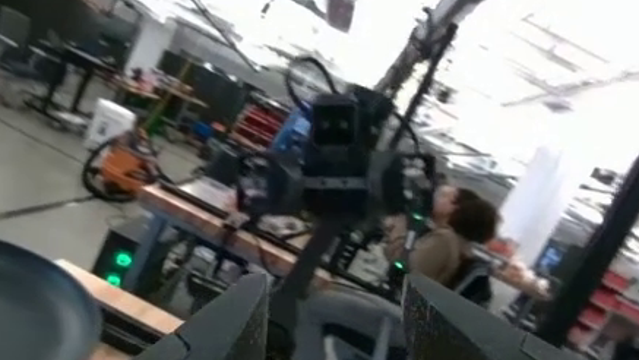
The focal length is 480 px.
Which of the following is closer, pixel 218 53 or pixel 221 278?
pixel 221 278

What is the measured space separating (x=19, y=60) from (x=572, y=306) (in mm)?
6210

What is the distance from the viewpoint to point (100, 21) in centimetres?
532.7

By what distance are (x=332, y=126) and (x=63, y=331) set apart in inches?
11.70

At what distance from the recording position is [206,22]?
5358 mm

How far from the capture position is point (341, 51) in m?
5.374

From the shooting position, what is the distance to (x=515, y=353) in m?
0.068

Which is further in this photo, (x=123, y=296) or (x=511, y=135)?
(x=511, y=135)

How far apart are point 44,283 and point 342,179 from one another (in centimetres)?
28.5

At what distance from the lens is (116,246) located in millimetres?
2156

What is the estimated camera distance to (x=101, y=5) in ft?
17.451

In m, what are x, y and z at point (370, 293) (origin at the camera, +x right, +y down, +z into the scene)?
(0.231, 0.520, 2.147)

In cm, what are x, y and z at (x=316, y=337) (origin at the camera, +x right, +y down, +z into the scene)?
(-1.6, 76.6, 225.7)

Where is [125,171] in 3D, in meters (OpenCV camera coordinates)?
(-1.825, -0.073, 4.364)

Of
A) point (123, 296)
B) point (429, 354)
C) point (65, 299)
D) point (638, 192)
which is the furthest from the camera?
point (123, 296)

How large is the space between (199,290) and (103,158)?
2267 millimetres

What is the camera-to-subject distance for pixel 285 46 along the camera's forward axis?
537.6cm

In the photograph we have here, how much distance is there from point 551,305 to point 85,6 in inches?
231.38

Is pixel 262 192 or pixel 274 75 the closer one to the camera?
pixel 262 192

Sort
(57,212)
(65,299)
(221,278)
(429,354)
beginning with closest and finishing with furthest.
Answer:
(429,354)
(65,299)
(221,278)
(57,212)

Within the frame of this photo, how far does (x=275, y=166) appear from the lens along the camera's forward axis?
425mm

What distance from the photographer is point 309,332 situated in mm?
2253

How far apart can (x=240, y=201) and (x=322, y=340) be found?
6.406 feet
